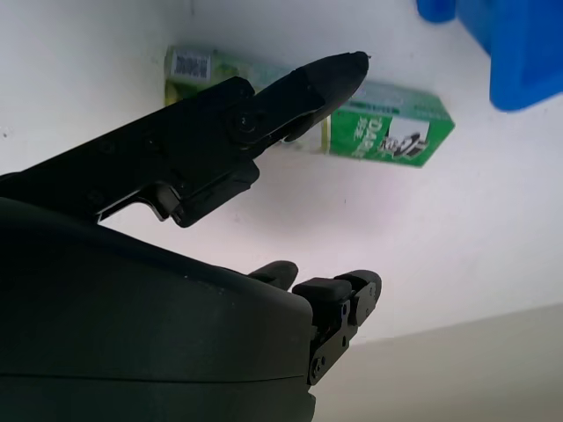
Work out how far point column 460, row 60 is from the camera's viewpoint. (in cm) About 18.4 centimetres.
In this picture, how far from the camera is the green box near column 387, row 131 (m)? Somewhere near 0.176 metres.
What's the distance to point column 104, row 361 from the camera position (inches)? Point column 104, row 361 sits about 2.1 inches away.
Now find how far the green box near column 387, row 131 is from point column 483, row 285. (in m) Straight line: 0.329 metres.
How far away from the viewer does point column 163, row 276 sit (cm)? 6.1 centimetres or so.
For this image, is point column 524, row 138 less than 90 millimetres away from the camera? Nope
